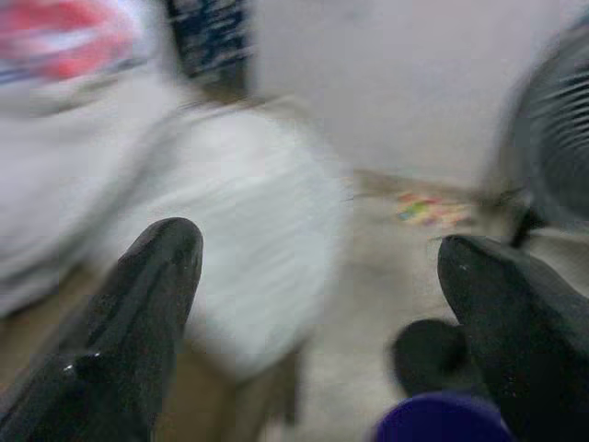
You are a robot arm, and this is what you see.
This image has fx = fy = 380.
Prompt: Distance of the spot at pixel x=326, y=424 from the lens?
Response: Roughly 0.824 m

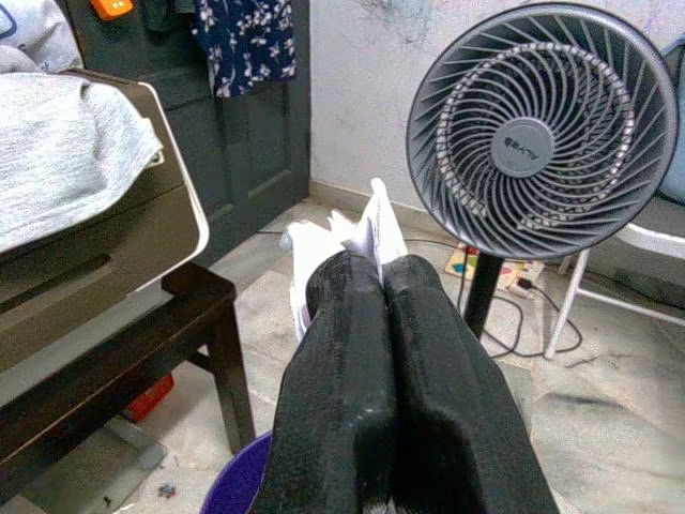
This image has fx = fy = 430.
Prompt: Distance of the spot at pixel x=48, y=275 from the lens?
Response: Roughly 0.392 m

